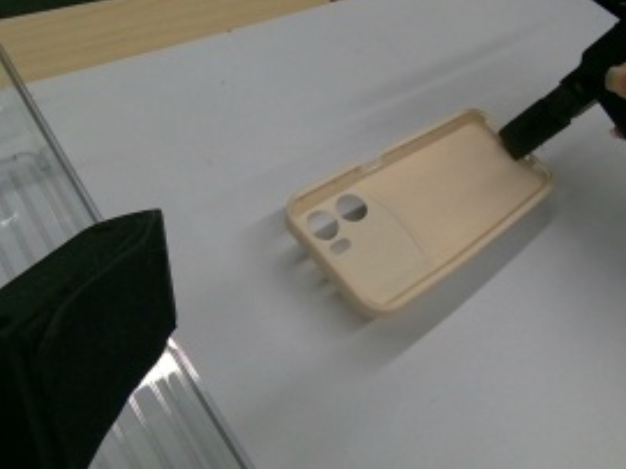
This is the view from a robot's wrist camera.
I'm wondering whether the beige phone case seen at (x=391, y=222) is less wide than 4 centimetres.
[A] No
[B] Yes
A
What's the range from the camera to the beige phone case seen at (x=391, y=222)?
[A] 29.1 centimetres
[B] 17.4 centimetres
A
